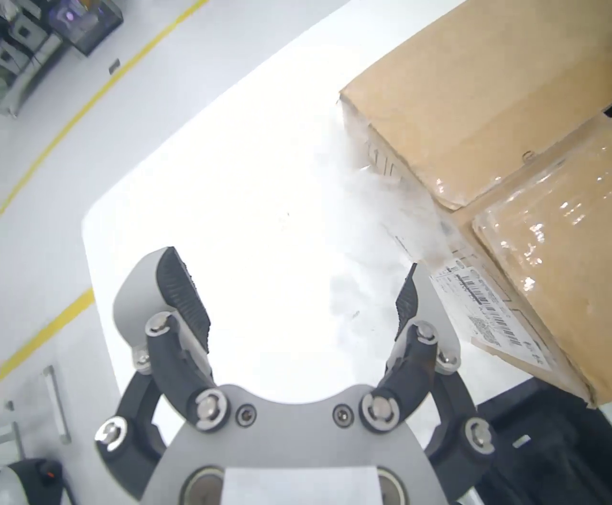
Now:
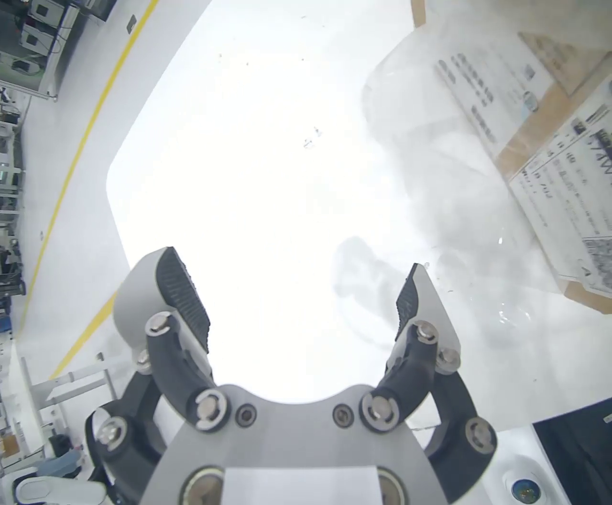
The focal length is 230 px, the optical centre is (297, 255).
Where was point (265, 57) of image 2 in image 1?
[254, 155]
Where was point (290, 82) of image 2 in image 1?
[272, 177]
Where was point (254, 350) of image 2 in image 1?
[223, 383]
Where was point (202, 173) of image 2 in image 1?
[191, 229]
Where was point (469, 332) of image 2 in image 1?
[386, 358]
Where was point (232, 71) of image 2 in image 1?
[227, 158]
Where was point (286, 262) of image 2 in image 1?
[259, 306]
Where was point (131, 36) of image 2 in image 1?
[112, 77]
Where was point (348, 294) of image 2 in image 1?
[305, 332]
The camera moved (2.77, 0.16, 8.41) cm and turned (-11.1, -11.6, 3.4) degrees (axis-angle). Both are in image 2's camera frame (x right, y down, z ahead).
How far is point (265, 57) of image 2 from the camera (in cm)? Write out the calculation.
Same point in image 1: (254, 155)
Lens distortion: too large to triangulate
Estimated depth ≈ 25.8 cm
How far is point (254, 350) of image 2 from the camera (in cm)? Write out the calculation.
Same point in image 1: (223, 383)
Lens distortion: small
Corrected for the turn = (223, 383) rotated by (11.1, 11.6, -3.4) degrees = (281, 328)
Shift in x = 281 - 254 = 27 px
Pixels from centre = 281 - 297 = -16 px
Depth = (focal length * move right - pixels from centre * move ahead) / shift = (230 * 2.77 - (-16) * 8.41) / 27 = (637.1 - (-134.56)) / 27 = 771.66 / 27 = 28.6 cm
